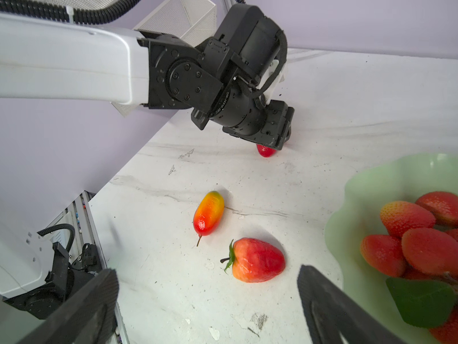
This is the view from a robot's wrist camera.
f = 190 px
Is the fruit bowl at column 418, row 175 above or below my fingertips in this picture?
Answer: above
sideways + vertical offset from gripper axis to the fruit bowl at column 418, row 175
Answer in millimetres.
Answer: 259 mm to the right, 26 mm down
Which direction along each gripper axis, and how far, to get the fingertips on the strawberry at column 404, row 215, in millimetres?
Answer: 206 mm to the right, 44 mm down, 91 mm forward
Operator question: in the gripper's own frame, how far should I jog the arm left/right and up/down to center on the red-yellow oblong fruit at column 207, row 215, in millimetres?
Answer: 7 mm to the right, 132 mm down
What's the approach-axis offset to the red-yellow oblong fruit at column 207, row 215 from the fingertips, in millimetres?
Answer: around 198 mm
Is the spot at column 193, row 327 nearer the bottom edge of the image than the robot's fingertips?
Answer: yes
